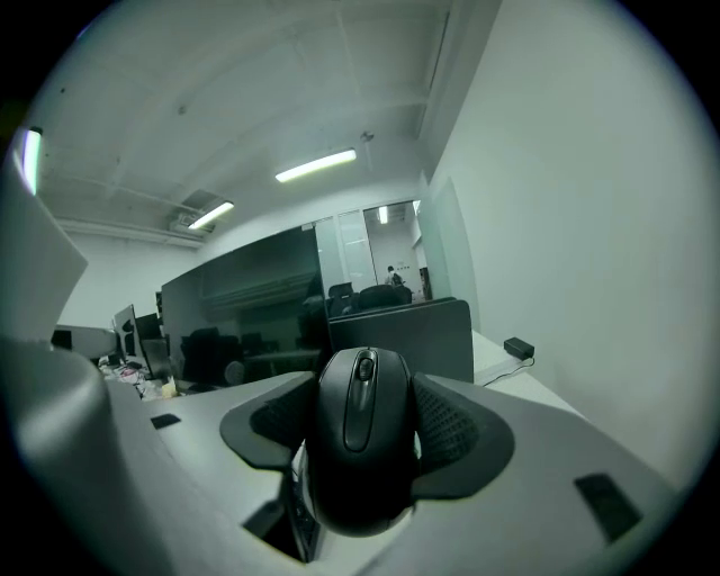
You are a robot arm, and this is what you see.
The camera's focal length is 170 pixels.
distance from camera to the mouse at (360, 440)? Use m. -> 0.08
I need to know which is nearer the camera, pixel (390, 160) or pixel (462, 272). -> pixel (462, 272)
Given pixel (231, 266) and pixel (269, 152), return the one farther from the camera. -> pixel (269, 152)
